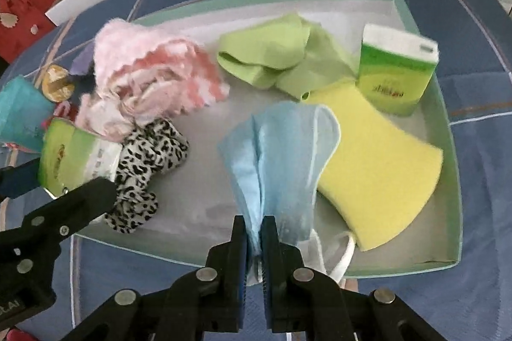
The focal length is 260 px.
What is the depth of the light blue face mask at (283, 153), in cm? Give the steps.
Real size ~ 7.0 cm
Endpoints: (269, 107), (310, 235)
Size in pixels = sqrt((310 - 269)**2 + (235 - 107)**2) = 134 px
Distance = focal length * real size / size in pixels = 260 * 7.0 / 134 = 13.6 cm
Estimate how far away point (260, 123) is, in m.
0.14
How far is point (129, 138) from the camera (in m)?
0.19
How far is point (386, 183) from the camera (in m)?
0.13
